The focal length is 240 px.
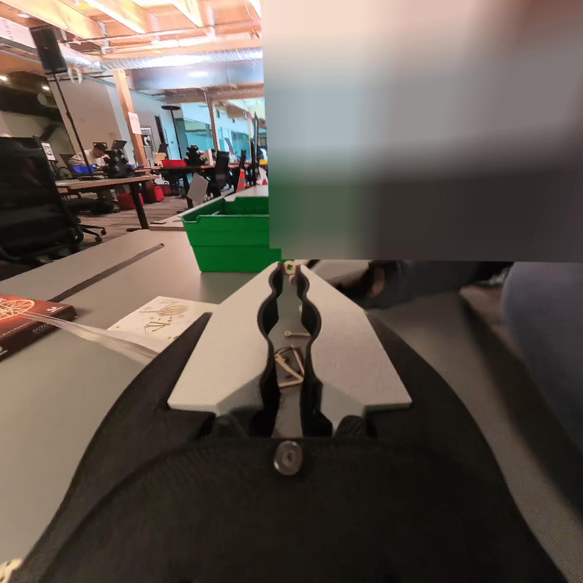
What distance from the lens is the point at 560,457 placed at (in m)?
0.162

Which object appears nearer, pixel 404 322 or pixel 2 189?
pixel 404 322

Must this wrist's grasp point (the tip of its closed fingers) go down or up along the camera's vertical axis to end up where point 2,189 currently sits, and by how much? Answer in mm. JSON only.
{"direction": "up", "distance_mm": 567}

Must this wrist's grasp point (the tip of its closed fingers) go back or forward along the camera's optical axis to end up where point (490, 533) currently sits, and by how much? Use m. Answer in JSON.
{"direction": "back", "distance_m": 0.111}

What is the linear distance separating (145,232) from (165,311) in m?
0.493

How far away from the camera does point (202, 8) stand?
14.665ft

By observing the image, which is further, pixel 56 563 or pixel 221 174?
pixel 221 174

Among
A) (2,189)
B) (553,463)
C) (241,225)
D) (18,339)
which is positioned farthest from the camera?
(2,189)

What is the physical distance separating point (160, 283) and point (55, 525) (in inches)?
15.81

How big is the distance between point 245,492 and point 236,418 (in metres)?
0.021

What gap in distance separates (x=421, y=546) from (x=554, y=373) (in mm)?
234

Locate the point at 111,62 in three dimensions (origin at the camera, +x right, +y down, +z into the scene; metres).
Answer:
(-3.642, -4.630, 4.943)

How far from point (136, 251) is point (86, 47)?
732.3 cm

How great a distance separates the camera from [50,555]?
4.1 centimetres

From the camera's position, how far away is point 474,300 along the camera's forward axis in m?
0.336

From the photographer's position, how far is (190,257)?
0.511m

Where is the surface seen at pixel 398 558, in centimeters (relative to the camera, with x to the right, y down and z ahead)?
(1.7, 4.2, 3.8)

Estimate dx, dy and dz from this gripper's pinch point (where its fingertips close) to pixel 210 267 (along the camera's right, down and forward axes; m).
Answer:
(-0.144, -0.027, 0.284)

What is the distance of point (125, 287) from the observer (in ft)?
1.308

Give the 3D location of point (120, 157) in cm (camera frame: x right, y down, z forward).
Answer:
(-196.8, -154.2, 281.3)

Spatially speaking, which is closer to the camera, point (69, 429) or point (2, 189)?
point (69, 429)

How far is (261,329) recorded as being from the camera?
88 millimetres

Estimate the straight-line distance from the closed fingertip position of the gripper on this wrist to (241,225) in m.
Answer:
0.259

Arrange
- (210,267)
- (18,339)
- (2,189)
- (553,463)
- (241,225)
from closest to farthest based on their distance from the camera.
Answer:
(553,463) < (18,339) < (241,225) < (210,267) < (2,189)

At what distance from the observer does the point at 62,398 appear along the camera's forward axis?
212mm

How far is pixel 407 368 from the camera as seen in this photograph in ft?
0.243

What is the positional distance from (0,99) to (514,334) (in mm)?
8011
